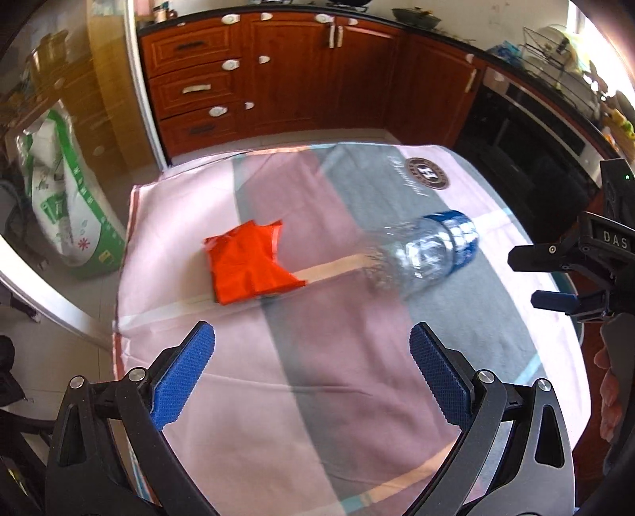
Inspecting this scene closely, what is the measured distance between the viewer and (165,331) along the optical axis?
182 millimetres

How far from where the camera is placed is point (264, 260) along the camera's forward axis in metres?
0.193

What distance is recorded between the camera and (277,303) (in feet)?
0.693

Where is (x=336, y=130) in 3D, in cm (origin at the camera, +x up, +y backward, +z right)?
(70.3, -122.2, 14.5)

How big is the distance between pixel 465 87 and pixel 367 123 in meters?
0.660

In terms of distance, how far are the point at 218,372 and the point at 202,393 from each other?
0.077 feet

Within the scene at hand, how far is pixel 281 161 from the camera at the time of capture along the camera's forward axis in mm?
326

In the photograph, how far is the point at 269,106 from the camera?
982mm

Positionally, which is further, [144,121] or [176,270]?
[144,121]

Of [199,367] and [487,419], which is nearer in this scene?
[487,419]

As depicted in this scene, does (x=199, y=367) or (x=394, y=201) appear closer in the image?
(x=199, y=367)

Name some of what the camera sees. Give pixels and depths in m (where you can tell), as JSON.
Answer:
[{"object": "oven", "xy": [528, 131]}, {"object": "orange wrapper", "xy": [250, 262], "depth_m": 0.190}]

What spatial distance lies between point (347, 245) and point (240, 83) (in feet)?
3.295

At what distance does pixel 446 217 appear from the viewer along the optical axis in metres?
0.205

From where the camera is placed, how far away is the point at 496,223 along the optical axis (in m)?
0.305

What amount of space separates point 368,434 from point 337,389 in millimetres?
48

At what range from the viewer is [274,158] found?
328 millimetres

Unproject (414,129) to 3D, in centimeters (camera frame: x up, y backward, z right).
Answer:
(66.9, -106.8, 54.4)
